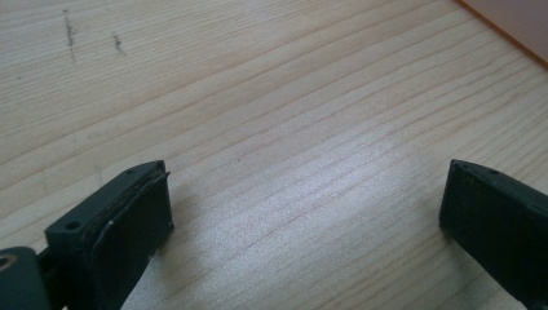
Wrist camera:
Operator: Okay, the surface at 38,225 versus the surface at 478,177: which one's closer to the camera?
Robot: the surface at 478,177
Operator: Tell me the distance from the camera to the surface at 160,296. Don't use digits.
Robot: ninety-two millimetres
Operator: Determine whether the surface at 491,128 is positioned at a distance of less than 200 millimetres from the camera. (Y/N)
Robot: Y
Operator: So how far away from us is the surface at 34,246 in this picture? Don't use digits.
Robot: one hundred millimetres
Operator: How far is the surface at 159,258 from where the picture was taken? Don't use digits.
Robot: ninety-seven millimetres
